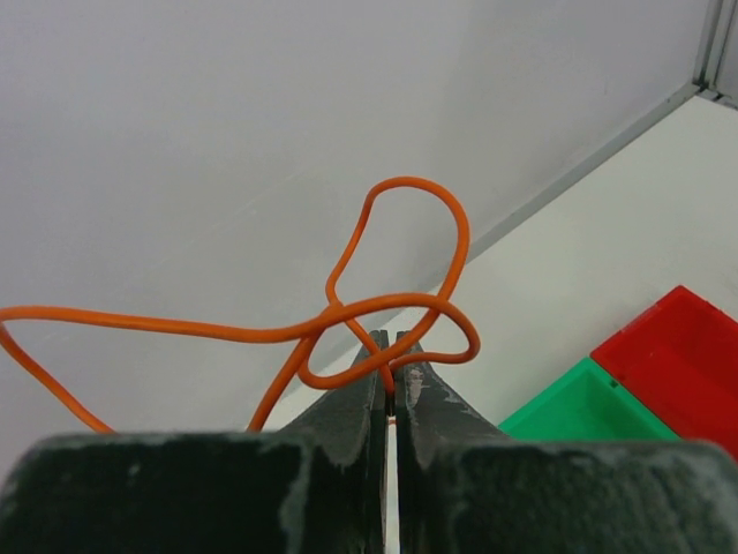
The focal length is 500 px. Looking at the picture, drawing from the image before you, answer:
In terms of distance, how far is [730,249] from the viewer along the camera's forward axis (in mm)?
550

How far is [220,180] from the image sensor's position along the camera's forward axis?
43.9 centimetres

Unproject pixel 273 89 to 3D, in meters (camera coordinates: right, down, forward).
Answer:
(-0.078, -0.155, 0.418)

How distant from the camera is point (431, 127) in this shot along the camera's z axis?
0.528m

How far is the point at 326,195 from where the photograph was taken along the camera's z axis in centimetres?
50.8

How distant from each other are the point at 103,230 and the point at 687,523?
44.9cm

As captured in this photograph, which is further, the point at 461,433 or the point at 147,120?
the point at 147,120

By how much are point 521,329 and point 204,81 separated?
0.414 meters

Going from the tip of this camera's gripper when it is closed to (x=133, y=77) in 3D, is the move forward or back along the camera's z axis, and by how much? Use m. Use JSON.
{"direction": "forward", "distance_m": 0.212}

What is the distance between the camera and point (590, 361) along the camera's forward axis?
17.51 inches

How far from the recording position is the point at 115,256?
429 millimetres

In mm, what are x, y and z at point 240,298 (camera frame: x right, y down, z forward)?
(-132, 22, 524)

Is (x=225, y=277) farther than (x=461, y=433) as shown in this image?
Yes

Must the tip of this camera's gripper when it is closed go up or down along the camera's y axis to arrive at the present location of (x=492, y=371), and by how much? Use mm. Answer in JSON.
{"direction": "down", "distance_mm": 87}

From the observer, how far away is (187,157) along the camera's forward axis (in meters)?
0.413

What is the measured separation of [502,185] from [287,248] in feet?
0.990

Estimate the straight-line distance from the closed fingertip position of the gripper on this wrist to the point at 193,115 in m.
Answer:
0.321

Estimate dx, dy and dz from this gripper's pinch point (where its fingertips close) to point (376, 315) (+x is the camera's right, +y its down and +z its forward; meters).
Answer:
(0.003, 0.031, 0.497)

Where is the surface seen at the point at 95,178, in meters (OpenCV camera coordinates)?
(-0.205, -0.074, 0.386)

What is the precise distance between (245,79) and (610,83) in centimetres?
50.1

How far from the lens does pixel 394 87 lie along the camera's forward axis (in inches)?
18.78

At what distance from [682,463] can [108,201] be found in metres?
0.437

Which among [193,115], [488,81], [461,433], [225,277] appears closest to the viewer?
[461,433]

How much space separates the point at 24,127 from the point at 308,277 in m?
0.286

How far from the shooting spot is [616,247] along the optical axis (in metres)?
0.600

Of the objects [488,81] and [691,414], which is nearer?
[691,414]

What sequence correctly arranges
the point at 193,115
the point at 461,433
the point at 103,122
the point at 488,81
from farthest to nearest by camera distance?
the point at 488,81 → the point at 193,115 → the point at 103,122 → the point at 461,433
